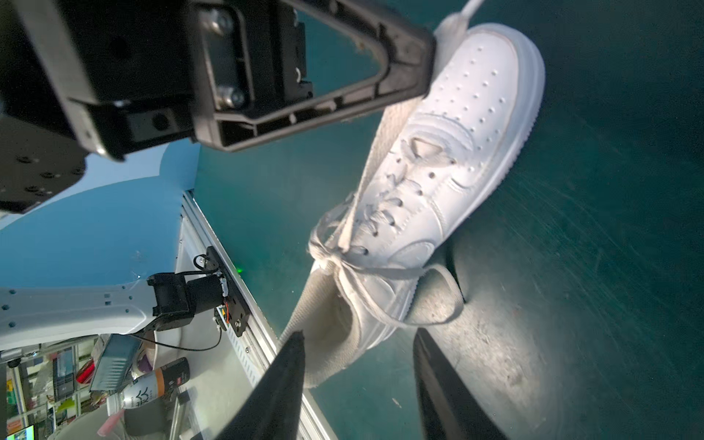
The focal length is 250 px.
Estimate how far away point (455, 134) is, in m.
0.152
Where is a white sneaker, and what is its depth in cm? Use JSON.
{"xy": [448, 159], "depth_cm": 15.3}
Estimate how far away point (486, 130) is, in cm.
15.1
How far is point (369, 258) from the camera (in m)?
0.163
